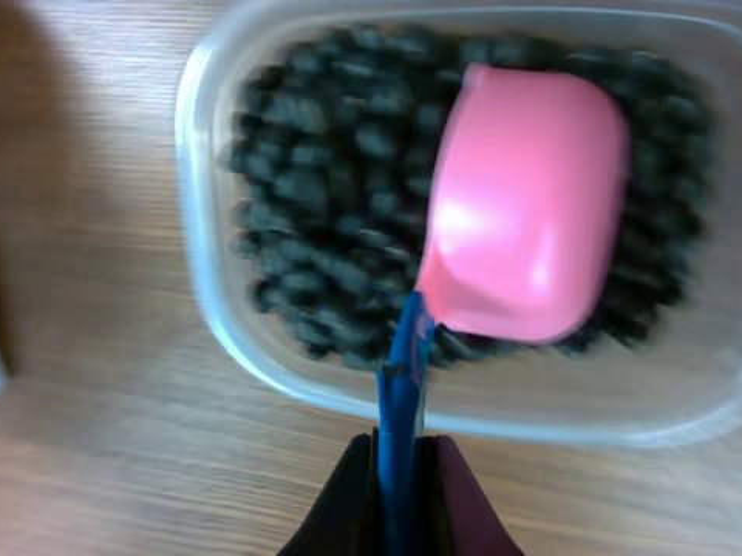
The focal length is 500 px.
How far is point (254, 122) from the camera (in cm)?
13.4
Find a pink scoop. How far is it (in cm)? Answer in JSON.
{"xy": [527, 178], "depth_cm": 12.1}
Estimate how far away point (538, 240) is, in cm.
12.4
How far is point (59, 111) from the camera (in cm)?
21.7
